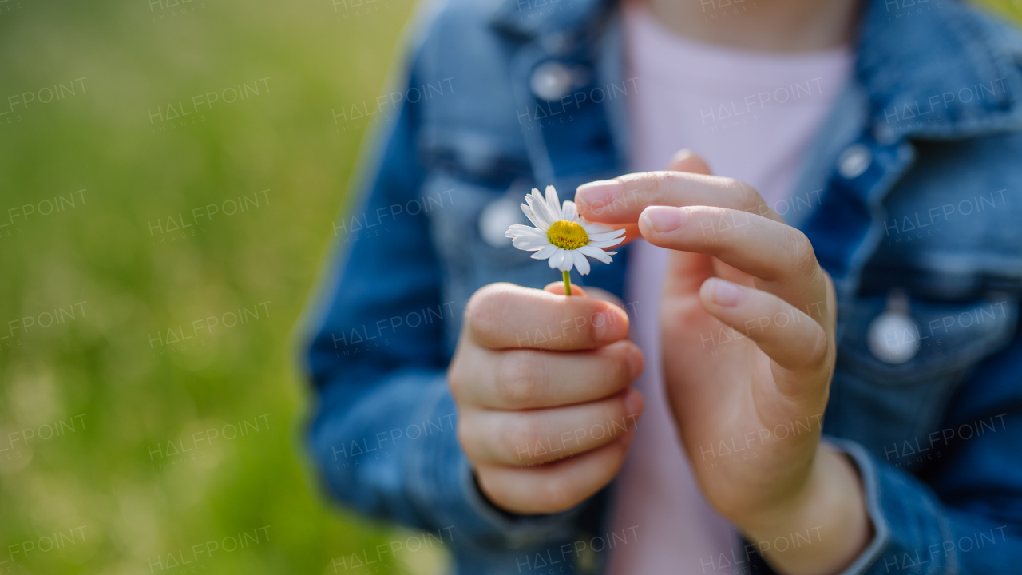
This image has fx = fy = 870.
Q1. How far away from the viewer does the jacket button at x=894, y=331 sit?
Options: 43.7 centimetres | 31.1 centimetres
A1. 31.1 centimetres

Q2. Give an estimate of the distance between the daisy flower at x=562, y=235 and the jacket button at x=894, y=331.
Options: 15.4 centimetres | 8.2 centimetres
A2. 15.4 centimetres

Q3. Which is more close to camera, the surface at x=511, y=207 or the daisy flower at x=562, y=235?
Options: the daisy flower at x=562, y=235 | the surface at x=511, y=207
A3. the daisy flower at x=562, y=235

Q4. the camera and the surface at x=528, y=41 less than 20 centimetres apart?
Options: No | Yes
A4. No

